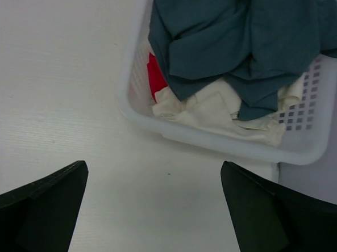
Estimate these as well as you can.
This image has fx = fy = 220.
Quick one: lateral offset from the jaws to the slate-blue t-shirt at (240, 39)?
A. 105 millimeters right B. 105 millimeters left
A
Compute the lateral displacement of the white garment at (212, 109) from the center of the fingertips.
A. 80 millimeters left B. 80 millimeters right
B
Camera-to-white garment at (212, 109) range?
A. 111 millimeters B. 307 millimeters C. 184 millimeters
B
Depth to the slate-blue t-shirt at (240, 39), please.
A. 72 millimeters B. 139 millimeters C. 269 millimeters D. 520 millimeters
C
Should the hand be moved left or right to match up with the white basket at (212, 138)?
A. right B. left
A
